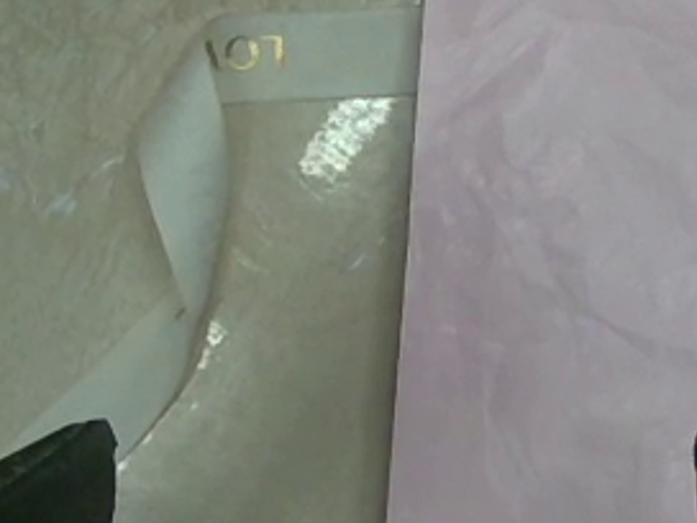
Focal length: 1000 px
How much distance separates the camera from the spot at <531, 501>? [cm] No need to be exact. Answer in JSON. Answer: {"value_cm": 28}
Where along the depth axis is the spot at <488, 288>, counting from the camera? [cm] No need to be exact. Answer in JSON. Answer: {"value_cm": 28}
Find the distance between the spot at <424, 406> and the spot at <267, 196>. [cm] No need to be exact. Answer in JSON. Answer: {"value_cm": 7}
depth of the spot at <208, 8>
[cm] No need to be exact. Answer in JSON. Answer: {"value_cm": 29}
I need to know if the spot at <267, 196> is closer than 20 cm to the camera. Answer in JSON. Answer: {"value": false}
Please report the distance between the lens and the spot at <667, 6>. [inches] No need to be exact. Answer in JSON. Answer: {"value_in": 11}
